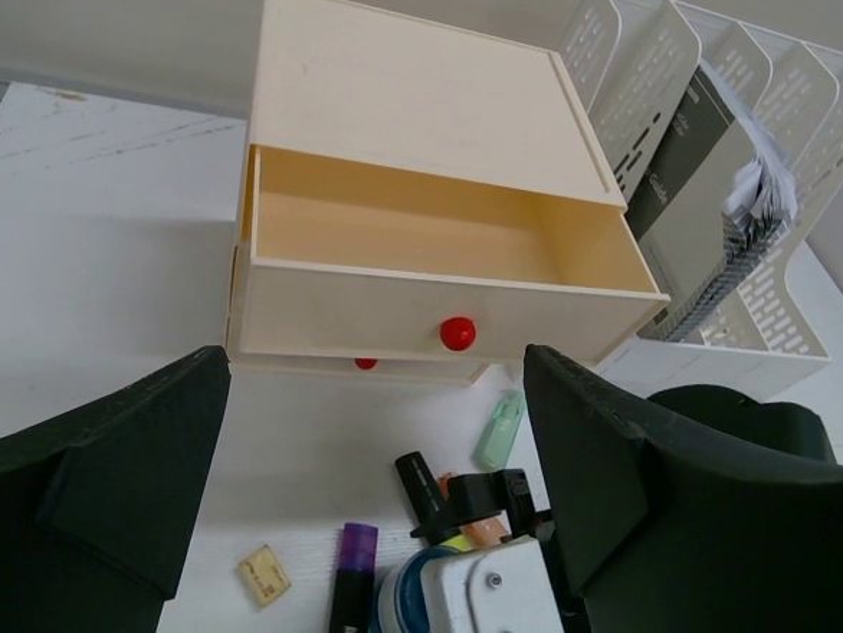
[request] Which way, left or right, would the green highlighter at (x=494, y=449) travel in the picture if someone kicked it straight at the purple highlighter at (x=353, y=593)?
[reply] Left.
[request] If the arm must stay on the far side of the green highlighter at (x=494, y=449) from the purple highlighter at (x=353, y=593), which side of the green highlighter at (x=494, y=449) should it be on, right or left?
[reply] Right.
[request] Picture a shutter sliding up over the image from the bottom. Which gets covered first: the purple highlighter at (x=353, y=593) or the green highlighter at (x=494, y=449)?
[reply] The purple highlighter.
